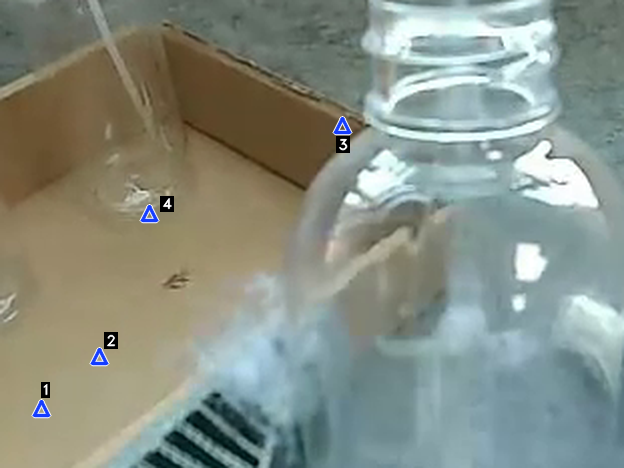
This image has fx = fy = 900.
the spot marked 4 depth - 0.323 m
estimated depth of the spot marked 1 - 0.265 m
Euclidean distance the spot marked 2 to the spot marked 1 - 0.022 m
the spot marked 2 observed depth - 0.277 m
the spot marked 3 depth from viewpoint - 0.286 m
